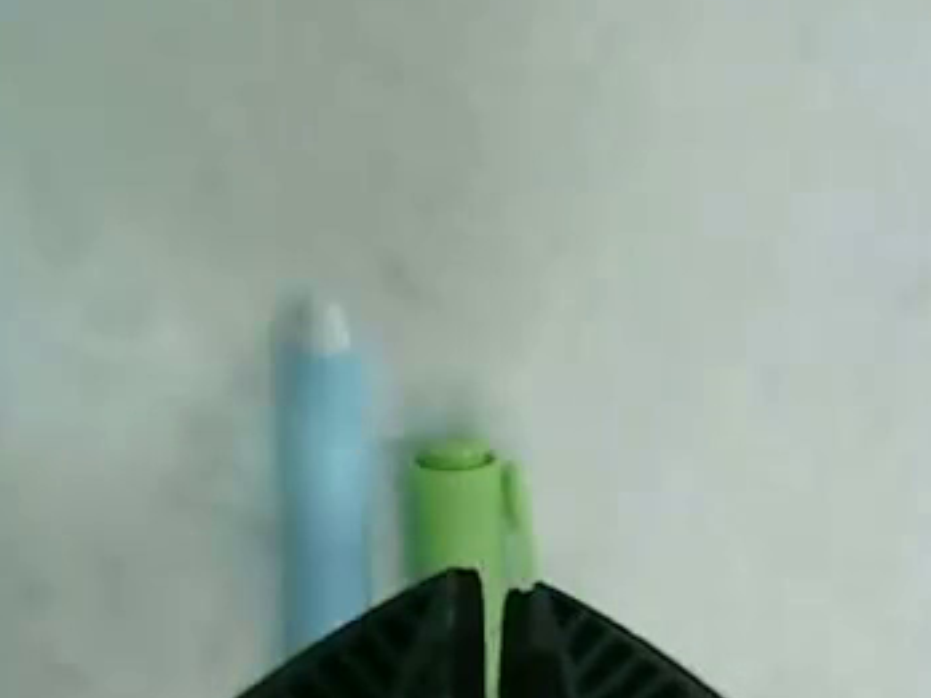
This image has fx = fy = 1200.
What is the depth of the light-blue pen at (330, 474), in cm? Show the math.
Real size: about 1.2 cm
Endpoints: (278, 476), (369, 474)
Size in pixels = sqrt((369 - 278)^2 + (476 - 474)^2) = 91 px
Depth = focal length * real size / size in pixels = 1200 * 1.2 / 91 = 15.8 cm
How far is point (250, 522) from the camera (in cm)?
15.7
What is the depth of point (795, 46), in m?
0.148
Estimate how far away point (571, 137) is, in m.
0.148
